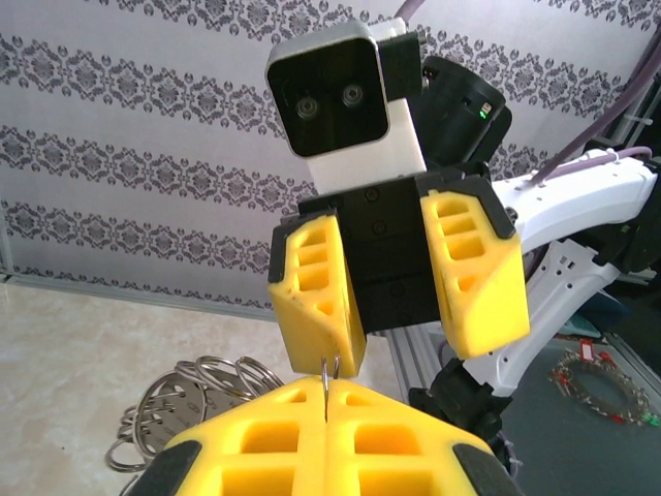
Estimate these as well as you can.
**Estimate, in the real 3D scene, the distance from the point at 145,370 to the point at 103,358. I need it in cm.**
6.4 centimetres

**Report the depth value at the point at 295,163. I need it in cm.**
68.5 centimetres

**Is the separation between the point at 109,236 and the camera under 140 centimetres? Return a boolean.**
True

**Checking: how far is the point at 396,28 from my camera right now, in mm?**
150 millimetres

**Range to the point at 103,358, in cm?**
58.4 centimetres

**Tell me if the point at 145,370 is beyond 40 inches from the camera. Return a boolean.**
False

